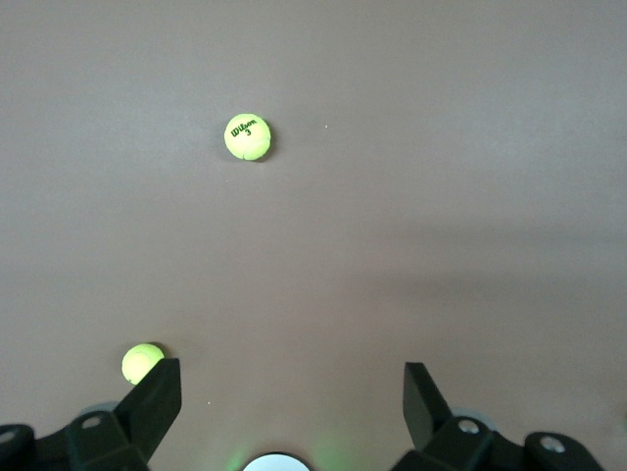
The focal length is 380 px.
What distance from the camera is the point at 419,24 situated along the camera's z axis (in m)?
0.583

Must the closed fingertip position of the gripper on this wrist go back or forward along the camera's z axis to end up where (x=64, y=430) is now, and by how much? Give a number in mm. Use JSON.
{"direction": "back", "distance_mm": 58}

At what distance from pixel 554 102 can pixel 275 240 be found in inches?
19.79

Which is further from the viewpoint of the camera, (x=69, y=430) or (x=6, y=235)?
(x=6, y=235)

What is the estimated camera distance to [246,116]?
561 millimetres

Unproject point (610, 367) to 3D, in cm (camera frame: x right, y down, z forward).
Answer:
(53.3, 23.1, 68.1)

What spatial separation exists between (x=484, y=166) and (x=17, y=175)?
2.525 feet

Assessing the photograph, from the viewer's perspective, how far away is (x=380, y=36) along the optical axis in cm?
58.6

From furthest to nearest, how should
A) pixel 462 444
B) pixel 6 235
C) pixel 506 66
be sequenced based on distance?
pixel 6 235 → pixel 506 66 → pixel 462 444

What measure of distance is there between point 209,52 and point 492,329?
66.2cm

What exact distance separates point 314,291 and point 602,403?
0.571 metres

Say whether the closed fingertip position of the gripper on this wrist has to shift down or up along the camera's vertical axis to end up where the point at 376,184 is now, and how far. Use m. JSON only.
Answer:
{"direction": "up", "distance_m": 0.152}

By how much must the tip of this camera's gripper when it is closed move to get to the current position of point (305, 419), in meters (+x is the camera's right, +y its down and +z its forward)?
(-0.011, 0.269, 0.534)

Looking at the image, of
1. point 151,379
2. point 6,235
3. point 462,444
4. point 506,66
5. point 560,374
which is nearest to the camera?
point 462,444

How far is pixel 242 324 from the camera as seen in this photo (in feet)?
2.185

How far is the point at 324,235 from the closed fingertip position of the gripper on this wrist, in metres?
0.481

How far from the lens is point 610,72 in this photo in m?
0.596

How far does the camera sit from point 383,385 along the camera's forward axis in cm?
68.6

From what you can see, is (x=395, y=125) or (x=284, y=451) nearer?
(x=395, y=125)

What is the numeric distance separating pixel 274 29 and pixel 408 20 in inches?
8.12

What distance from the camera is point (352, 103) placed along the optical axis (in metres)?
0.603

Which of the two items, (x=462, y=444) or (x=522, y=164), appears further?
(x=522, y=164)

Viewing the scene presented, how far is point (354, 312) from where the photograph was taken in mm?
662

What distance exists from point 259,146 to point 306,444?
21.40 inches

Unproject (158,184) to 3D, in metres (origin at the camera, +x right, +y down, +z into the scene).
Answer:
(-0.261, -0.090, 0.625)

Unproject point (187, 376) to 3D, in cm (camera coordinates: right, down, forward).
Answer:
(-23.3, 24.7, 68.3)

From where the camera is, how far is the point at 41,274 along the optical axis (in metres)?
0.650
